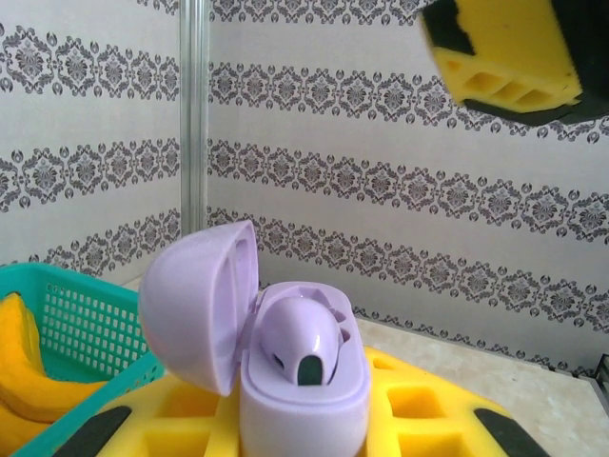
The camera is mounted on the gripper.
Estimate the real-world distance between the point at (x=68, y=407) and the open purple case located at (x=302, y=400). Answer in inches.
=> Looks like 14.0 inches.
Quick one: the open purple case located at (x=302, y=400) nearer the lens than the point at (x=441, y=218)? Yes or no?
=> Yes.
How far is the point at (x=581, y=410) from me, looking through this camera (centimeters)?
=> Around 44.5 centimeters.
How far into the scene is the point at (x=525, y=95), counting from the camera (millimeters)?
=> 135 millimeters or so.
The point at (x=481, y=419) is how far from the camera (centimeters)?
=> It's 6.0 centimeters away.
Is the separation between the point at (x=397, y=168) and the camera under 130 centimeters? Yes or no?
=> Yes.
